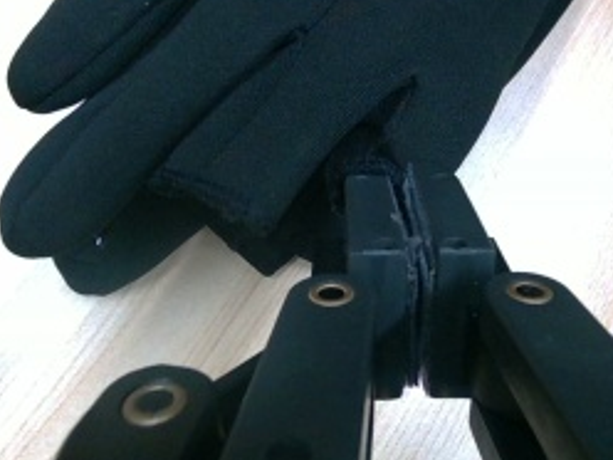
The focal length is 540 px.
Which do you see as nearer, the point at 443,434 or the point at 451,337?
the point at 451,337

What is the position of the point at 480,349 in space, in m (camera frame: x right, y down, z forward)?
(0.028, 0.019, 0.083)

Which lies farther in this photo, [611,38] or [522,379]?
[611,38]

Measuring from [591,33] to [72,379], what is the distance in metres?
0.207

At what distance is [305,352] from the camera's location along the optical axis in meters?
0.067

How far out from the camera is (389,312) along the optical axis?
87mm

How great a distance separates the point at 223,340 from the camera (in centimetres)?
16.3

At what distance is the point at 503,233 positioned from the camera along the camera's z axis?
6.85 inches

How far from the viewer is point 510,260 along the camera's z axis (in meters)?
0.173

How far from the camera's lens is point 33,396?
15.7 centimetres

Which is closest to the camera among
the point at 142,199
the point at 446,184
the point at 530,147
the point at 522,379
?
the point at 522,379

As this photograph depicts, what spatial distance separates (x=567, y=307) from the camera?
0.071 m

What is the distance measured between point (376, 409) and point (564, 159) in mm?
106

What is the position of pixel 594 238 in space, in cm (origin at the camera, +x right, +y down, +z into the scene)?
(10.0, 0.3, 17.7)

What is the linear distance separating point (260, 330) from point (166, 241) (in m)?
0.038

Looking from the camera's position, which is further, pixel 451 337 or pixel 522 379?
pixel 451 337

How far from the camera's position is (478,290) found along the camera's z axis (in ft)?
0.277

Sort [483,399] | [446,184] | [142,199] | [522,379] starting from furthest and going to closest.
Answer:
[142,199], [446,184], [483,399], [522,379]

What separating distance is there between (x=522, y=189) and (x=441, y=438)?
86mm

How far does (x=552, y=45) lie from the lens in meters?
0.185

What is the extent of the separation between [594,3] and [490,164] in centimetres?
7.8

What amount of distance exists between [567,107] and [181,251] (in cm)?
14.0

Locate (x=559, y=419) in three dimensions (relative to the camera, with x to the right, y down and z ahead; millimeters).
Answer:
(26, 20, 53)
